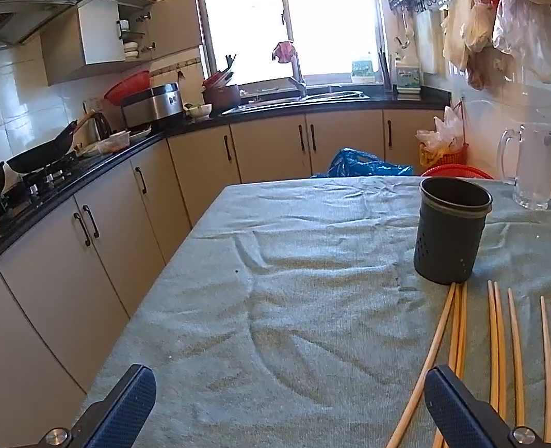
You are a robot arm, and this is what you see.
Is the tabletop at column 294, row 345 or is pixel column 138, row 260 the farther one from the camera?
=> Pixel column 138, row 260 is farther.
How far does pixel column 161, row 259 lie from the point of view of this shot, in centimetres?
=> Looks like 148.1 cm.
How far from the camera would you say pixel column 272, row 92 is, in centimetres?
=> About 192.5 cm.
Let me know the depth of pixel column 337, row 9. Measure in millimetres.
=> It's 1689 mm away.
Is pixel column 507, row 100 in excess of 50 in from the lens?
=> Nope.
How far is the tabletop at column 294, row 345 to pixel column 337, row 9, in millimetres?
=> Around 2113 mm.
